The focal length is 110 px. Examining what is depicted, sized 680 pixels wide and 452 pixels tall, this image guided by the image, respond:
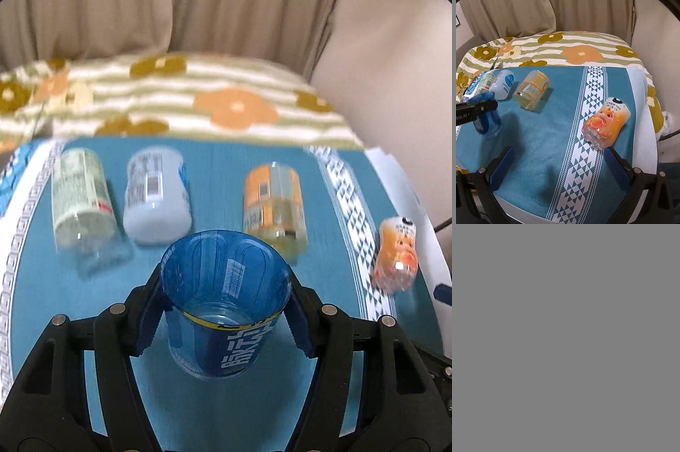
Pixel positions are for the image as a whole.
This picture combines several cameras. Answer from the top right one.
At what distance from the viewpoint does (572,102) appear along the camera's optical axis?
0.245 metres

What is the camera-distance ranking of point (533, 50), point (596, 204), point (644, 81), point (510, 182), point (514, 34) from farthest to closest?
point (514, 34), point (533, 50), point (644, 81), point (510, 182), point (596, 204)

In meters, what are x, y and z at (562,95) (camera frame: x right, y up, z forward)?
(-0.012, 0.039, 0.257)

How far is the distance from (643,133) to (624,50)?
821mm

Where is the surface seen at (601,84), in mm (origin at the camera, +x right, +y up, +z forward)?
(90, 73, 267)

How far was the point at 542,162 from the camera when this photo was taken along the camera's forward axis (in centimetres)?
18.1

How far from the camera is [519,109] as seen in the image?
247mm

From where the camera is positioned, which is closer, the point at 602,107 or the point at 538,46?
the point at 602,107

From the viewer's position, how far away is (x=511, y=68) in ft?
1.189

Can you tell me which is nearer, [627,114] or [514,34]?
[627,114]

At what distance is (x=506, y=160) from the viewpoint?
7.9 centimetres

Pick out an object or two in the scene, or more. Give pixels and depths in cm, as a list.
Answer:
- teal cloth [558,120]: 22.4 cm
- orange cartoon-printed cup [607,120]: 15.3 cm

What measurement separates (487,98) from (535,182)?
0.184m

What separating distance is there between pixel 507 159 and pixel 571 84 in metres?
0.237

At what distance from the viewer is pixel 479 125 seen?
0.471 ft

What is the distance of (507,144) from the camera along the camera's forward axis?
202 mm

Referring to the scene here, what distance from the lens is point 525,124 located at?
0.225 metres

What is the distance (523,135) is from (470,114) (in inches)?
5.27
